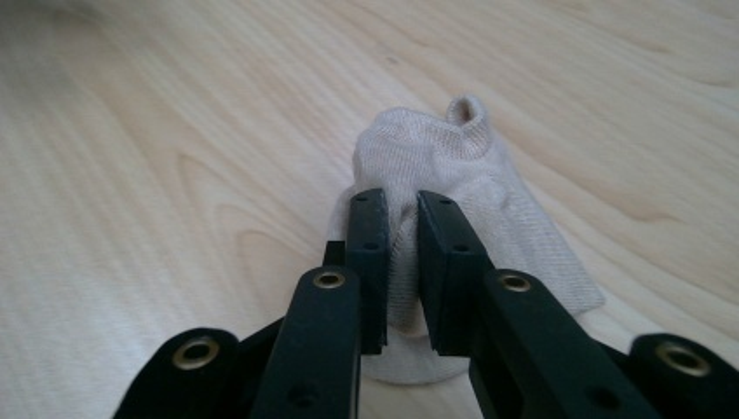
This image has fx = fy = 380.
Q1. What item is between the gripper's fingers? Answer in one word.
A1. Sock

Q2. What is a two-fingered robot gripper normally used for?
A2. It is used to grasp, hold and move objects.

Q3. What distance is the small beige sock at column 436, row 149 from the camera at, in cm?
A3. around 11.8 centimetres

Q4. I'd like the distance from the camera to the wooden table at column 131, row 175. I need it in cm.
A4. around 14.9 centimetres

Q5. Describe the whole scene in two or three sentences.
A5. A black two-fingered gripper reaches in from the bottom of the view and pinches a pale beige sock. The sock lies bunched up on a light surface with a wood-grain pattern. The rest of the surface in view is mostly bare.

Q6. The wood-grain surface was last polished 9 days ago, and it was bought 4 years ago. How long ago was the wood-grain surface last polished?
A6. 9 days ago

